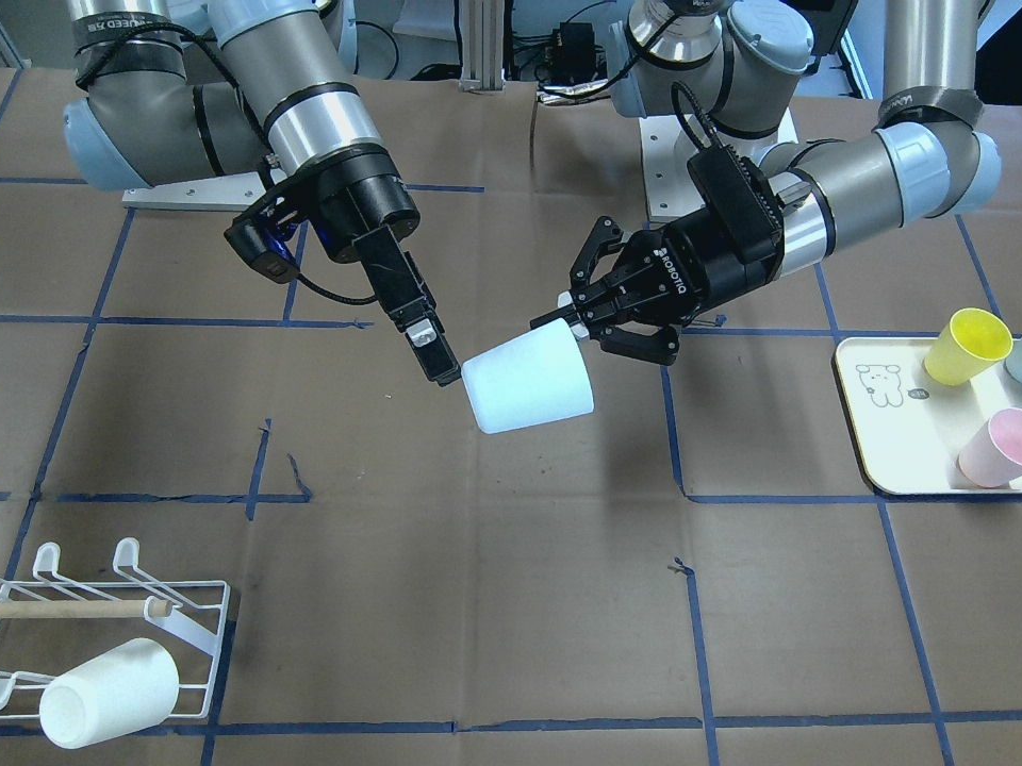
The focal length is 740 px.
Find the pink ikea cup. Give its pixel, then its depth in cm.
(1012, 444), 87.7 cm
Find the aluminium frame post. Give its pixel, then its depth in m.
(481, 20), 1.090 m
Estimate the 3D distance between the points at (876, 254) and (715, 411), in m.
0.374
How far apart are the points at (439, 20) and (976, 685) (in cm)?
224.3
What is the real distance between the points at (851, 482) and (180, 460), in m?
0.789
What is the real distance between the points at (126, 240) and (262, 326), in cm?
24.8
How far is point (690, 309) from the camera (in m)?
0.559
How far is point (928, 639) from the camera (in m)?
0.798
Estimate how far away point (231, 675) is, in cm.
74.6
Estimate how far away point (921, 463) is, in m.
0.901
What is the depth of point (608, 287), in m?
0.562
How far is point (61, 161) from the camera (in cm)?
108.8
